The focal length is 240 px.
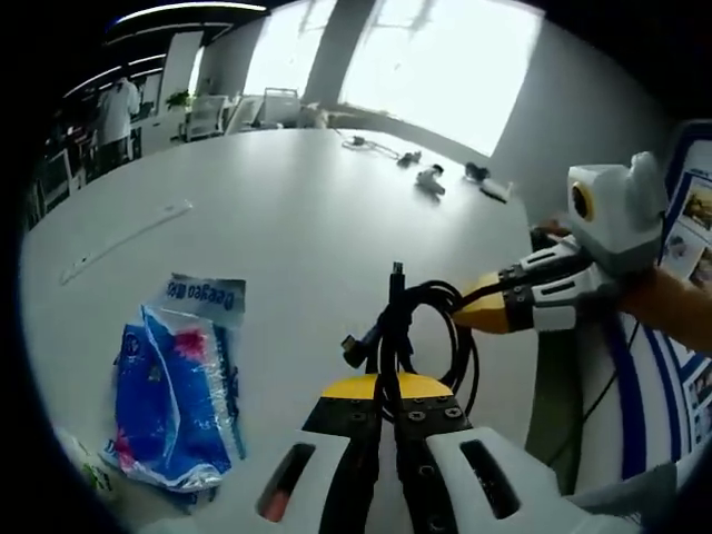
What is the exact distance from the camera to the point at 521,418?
0.19 metres

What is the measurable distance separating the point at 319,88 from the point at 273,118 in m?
1.02

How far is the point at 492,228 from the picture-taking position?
60.0 cm

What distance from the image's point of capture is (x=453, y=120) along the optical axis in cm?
172.3

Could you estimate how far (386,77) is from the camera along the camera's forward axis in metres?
1.76

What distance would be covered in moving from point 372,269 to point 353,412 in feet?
0.81

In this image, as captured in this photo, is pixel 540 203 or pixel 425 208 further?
pixel 540 203

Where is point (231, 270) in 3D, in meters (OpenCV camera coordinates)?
(-0.174, -0.004, 0.238)

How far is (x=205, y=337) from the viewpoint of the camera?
15.5cm

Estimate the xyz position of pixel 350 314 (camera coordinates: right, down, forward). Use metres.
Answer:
(-0.031, 0.043, 0.248)

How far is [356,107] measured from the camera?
79.49 inches

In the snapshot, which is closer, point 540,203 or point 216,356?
point 216,356

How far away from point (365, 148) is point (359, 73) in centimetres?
187.2

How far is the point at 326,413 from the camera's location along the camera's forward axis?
71 mm

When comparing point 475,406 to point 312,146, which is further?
point 312,146

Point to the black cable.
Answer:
[428,323]

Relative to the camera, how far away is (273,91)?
146.4 cm

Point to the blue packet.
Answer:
(178, 384)

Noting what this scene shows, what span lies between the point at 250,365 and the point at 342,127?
2.22 meters

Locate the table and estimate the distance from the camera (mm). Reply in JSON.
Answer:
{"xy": [278, 211], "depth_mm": 356}
